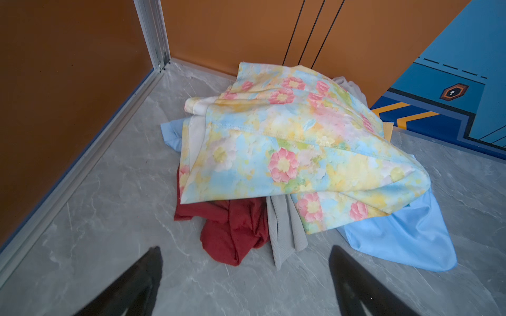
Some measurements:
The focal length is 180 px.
**Quick one: is the cloth at (233,233) leftward of the tool tip? Format: JSON**
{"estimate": true}

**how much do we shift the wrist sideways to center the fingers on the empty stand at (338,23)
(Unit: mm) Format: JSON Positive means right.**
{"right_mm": null}

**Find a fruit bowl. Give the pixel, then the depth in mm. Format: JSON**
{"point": null, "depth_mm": null}

